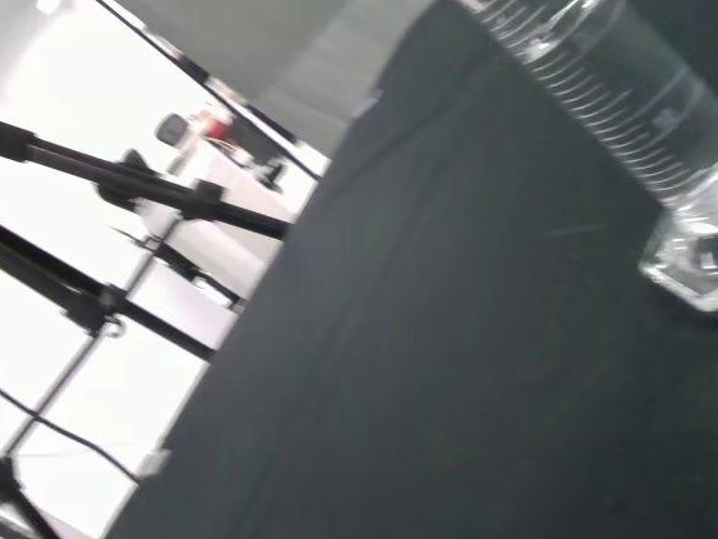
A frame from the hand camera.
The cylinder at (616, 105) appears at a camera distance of 0.6 feet.
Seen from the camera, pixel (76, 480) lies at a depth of 6.9 feet.
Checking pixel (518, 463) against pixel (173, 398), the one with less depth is pixel (518, 463).
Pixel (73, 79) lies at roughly 22.2 feet from the camera.
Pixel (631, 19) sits 0.6 feet from the camera.
